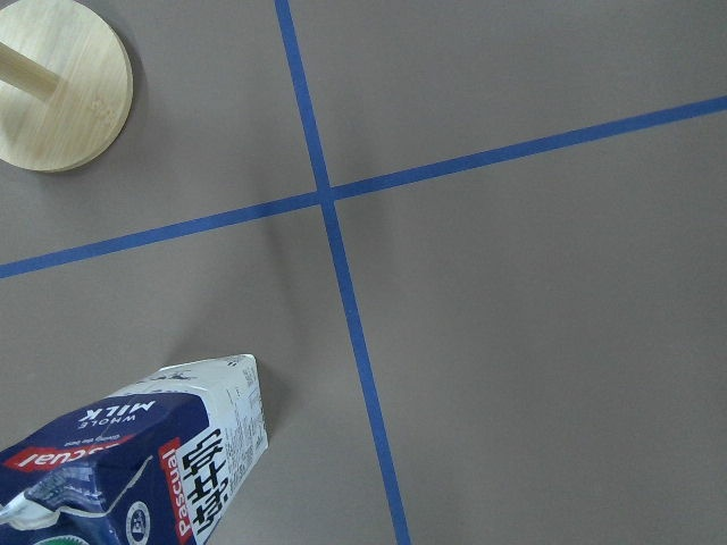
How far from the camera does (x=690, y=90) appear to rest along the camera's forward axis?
376 millimetres

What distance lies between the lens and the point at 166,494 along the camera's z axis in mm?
241

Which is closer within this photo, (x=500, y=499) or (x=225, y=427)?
(x=225, y=427)

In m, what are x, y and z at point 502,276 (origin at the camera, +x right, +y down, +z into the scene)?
(0.101, 0.001, 0.386)

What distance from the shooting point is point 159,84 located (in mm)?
395

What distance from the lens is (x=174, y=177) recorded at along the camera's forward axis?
396mm

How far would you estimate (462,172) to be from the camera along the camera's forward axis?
1.265 feet

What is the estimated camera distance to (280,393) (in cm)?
39.7

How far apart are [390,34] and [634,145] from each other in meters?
0.194

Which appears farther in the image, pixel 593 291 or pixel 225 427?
pixel 593 291

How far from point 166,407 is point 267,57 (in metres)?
0.260

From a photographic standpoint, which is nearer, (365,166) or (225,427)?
(225,427)

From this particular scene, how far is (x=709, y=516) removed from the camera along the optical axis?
1.258ft

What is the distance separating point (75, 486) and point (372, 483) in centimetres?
23.7

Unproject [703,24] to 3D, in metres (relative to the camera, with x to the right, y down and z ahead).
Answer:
(0.242, -0.179, 0.374)

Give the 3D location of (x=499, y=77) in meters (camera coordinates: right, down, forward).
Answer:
(0.098, -0.143, 0.382)

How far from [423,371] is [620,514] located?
0.179m

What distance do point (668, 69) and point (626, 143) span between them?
0.197 ft

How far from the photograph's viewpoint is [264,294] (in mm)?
395

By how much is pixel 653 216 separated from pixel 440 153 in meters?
0.160

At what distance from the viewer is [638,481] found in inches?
15.17
